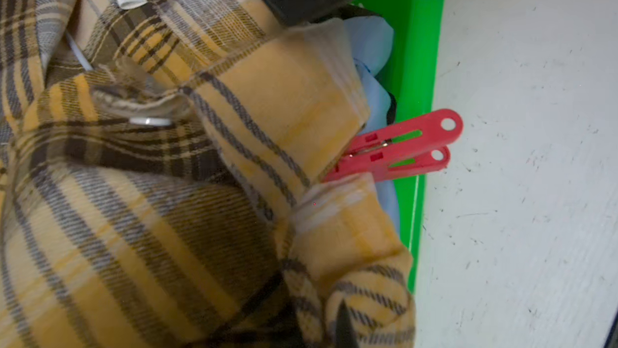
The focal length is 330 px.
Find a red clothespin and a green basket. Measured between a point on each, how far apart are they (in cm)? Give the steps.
Red clothespin: pixel (399, 145), depth ≈ 12.3 cm
Green basket: pixel (426, 41), depth ≈ 16.8 cm
Difference across the image ≈ 5.2 cm
Depth difference = 16.8 - 12.3 = 4.5 cm
Total distance = √(difference across the image² + depth difference²) = √(5.2² + 4.5²) = 6.9 cm
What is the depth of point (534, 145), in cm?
22.3
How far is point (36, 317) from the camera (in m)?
0.084
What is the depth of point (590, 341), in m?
0.193
